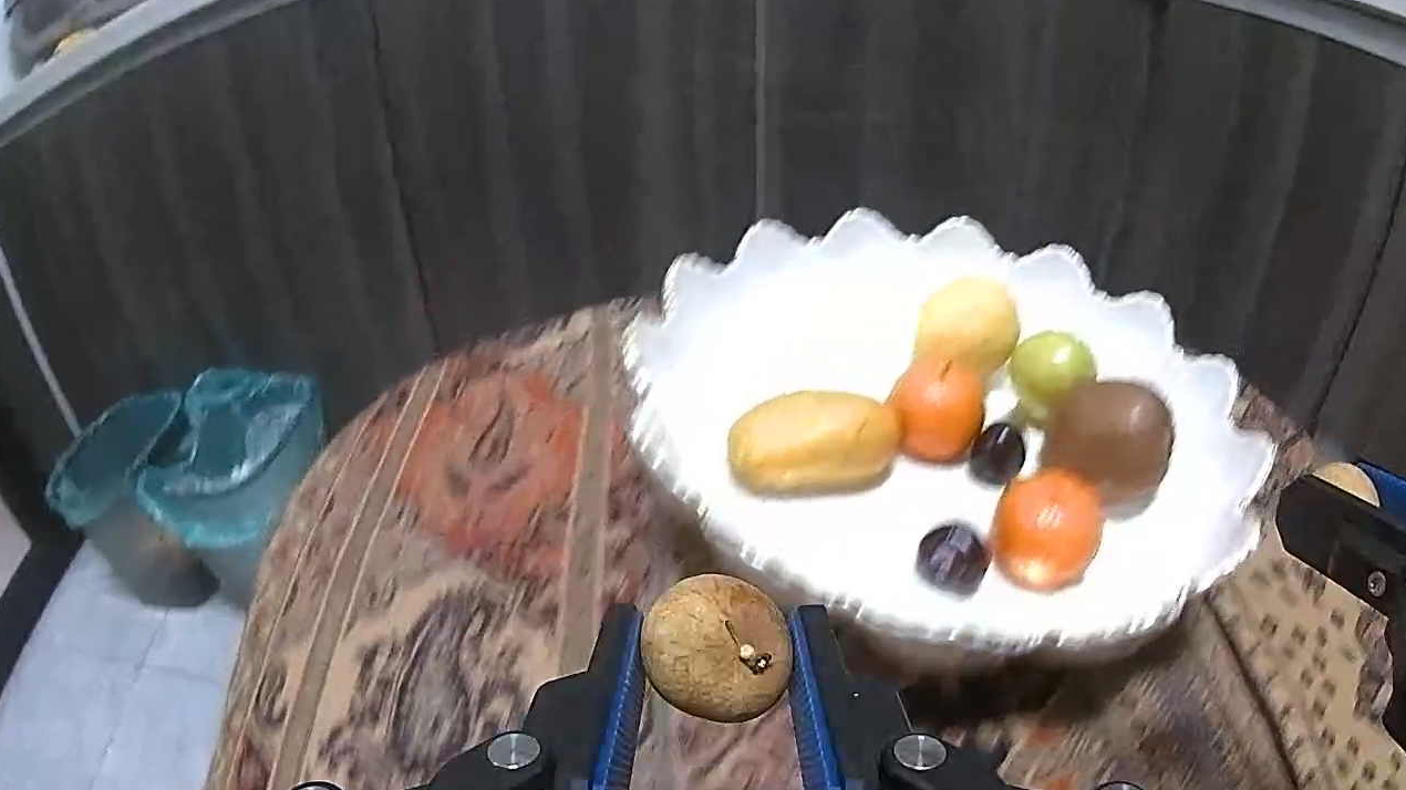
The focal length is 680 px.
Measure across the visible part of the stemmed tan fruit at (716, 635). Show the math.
True span: about 2.6 cm
Edges: (716, 574), (716, 723)
Apparent span = 723 - 574 = 149 px
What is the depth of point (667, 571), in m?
0.27
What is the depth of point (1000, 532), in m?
0.25
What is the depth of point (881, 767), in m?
0.07
